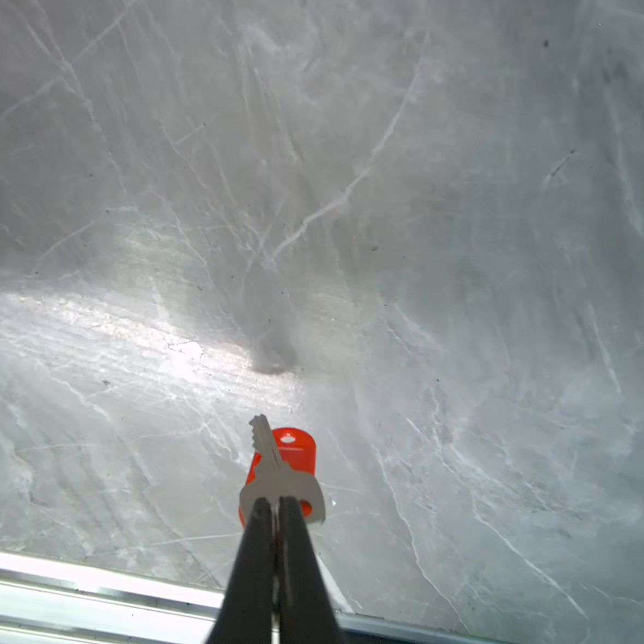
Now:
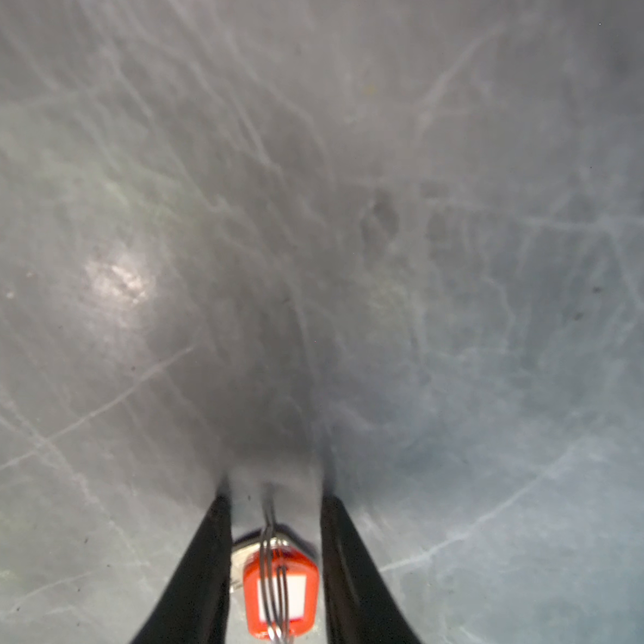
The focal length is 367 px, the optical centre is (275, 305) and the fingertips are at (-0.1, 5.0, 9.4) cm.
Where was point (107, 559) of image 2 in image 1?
[106, 203]
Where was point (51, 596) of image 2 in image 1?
[63, 255]
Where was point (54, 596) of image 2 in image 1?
[65, 255]
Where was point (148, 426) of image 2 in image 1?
[133, 48]
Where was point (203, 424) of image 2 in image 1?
[168, 45]
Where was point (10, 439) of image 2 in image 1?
[45, 64]
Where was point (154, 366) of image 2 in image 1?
out of view
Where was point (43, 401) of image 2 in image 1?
[68, 24]
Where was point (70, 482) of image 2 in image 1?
[82, 108]
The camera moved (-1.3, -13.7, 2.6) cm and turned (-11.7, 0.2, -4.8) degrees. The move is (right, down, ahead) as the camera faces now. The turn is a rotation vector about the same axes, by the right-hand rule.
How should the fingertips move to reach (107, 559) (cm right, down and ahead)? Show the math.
In image 1: (106, 203)
Lens distortion: small
Corrected for the turn = (106, 203) rotated by (11.7, -0.2, 4.8) degrees = (103, 100)
Disparity in y = 100 - 559 = -459 px
Pixels from centre = 100 - 305 = -205 px
Depth = (focal length * move down - pixels from centre * move ahead) / disparity = (367 * (-13.7) - (-205) * 2.6) / (-459) = (-5027.9 - (-533)) / (-459) = -4494.9 / (-459) = 9.8 cm
Right of the camera ~ -4.5 cm
Down from the camera ~ 6.4 cm
Offset = (right, down, depth) - fingertips = (-4.5, 6.4, 9.8) - (-0.1, 5.0, 9.4) = (-4.4, 1.4, 0.4) cm
If I closed now, would that point be between the fingertips? maybe
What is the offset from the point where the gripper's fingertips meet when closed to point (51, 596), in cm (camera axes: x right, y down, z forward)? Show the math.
In image 1: (63, 255)
Lens distortion: small
Corrected for the turn = (63, 255) rotated by (11.7, -0.2, 4.8) degrees = (58, 156)
Disparity in y = 156 - 596 = -440 px
Pixels from centre = 156 - 305 = -149 px
Depth = (focal length * move down - pixels from centre * move ahead) / disparity = (367 * (-13.7) - (-149) * 2.6) / (-440) = (-5027.9 - (-387.4)) / (-440) = -4640.5 / (-440) = 10.5 cm
Right of the camera ~ -6.4 cm
Down from the camera ~ 7.8 cm
Offset = (right, down, depth) - fingertips = (-6.4, 7.8, 10.5) - (-0.1, 5.0, 9.4) = (-6.3, 2.8, 1.1) cm
If I closed now, would that point be between the fingertips? no
